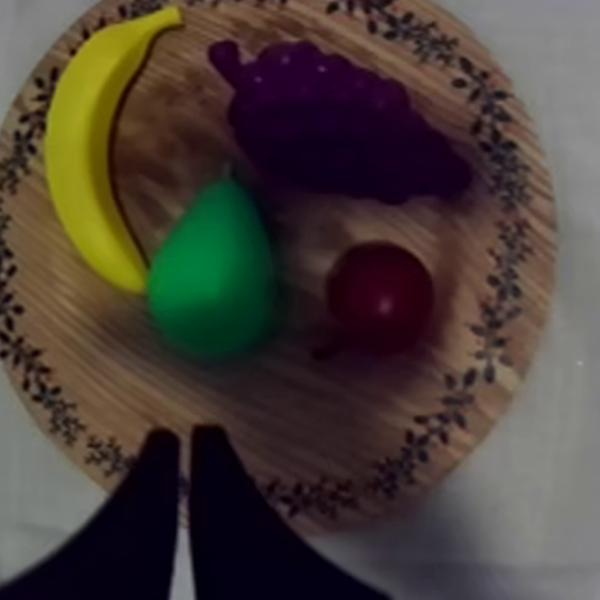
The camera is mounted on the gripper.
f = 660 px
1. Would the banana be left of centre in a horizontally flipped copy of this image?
No
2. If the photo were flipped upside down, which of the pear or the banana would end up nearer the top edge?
The pear
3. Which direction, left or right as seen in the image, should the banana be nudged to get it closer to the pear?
Right
